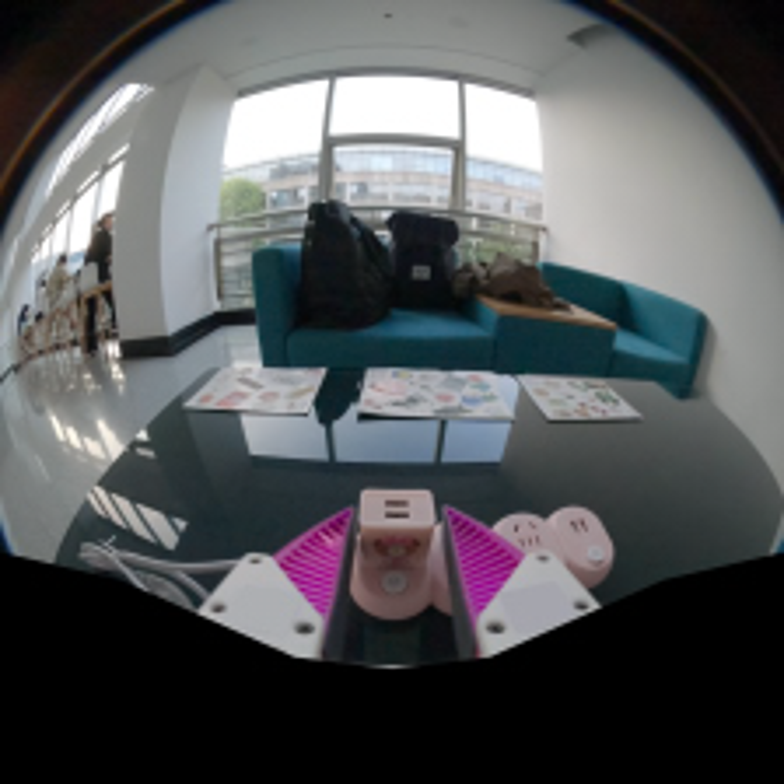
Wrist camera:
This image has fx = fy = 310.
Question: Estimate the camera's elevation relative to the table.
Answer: about 20.5 centimeters

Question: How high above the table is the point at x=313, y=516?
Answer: about 0.0 centimeters

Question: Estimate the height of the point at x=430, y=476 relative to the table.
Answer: about 0.0 centimeters

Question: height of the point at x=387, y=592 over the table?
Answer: about 3.1 centimeters

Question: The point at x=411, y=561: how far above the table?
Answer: about 4.5 centimeters

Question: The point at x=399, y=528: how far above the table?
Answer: about 7.7 centimeters

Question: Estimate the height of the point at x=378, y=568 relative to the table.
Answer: about 3.8 centimeters

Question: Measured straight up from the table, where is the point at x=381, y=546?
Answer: about 6.0 centimeters

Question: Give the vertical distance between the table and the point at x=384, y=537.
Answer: about 6.9 centimeters

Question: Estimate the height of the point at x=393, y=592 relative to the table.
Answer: about 3.1 centimeters

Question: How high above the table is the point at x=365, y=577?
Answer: about 3.3 centimeters

